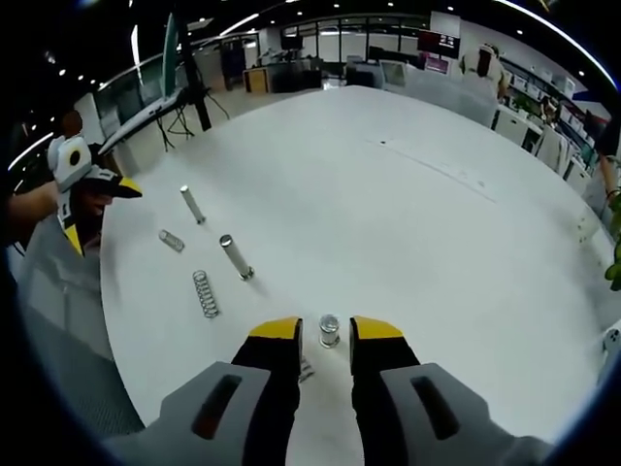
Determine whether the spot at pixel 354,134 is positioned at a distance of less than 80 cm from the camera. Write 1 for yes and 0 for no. 1
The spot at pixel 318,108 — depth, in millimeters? 580 mm
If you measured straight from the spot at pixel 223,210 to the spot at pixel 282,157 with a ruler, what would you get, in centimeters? 15.4 cm
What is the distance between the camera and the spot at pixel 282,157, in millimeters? 359 mm
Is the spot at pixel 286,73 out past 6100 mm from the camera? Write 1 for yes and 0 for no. 0
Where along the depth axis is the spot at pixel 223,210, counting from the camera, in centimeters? 27.0 cm
